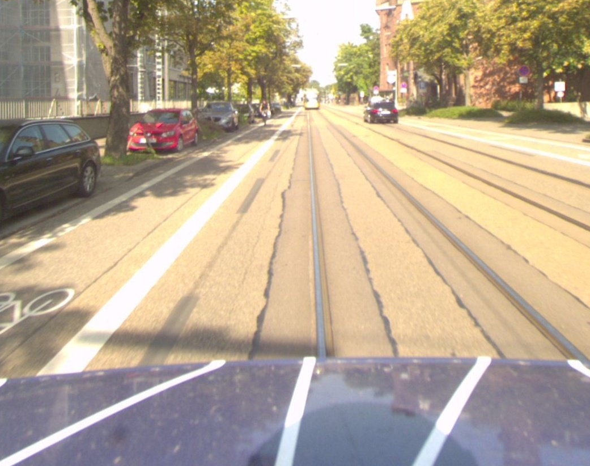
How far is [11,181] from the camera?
23.3 ft

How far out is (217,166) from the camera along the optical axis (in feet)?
44.4

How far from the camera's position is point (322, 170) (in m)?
11.4

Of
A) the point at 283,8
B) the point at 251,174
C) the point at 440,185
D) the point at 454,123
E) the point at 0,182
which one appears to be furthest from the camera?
the point at 283,8

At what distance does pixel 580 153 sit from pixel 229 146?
11706mm

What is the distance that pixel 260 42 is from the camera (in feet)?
126

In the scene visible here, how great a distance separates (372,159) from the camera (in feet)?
45.8

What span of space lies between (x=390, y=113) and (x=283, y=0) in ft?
64.6

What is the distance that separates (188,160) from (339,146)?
5.36 m

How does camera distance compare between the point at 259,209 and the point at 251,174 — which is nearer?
the point at 259,209

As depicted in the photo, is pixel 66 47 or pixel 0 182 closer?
pixel 0 182

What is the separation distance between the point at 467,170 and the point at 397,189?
278cm

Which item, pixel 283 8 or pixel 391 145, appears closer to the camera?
pixel 391 145

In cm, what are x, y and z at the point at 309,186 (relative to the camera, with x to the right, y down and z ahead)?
(30, -92, 1014)

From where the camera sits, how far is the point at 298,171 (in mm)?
11586

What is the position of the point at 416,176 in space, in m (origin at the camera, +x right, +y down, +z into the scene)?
(2.53, -1.17, 10.66)

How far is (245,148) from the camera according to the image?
18.0 meters

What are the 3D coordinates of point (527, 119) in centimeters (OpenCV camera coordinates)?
(1221, -579, 2608)

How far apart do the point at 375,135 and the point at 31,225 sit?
16622mm

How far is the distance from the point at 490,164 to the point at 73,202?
29.6 feet

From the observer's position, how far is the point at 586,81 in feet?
143

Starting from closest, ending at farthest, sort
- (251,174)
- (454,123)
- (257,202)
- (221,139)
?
1. (257,202)
2. (251,174)
3. (221,139)
4. (454,123)

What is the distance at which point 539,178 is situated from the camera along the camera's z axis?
1009cm
